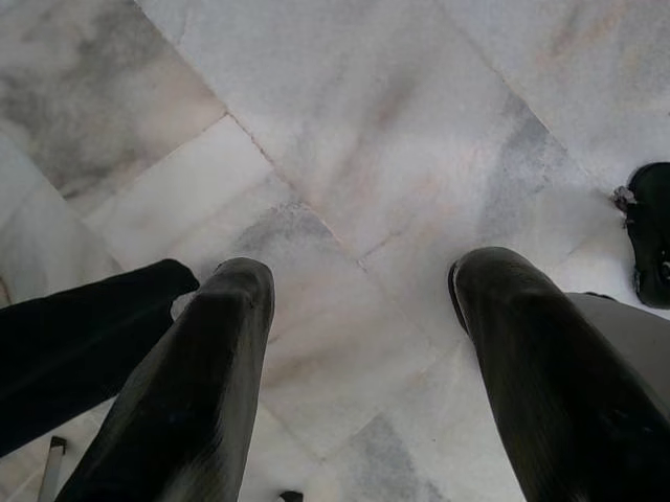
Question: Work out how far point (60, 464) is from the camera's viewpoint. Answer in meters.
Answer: about 0.715 m

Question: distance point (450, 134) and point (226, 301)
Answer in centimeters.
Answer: about 58.0 cm

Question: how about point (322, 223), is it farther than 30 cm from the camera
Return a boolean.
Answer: true

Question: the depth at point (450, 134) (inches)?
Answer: about 23.6 in

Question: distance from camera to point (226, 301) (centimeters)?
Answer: about 7.4 cm

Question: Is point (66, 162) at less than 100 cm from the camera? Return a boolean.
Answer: true

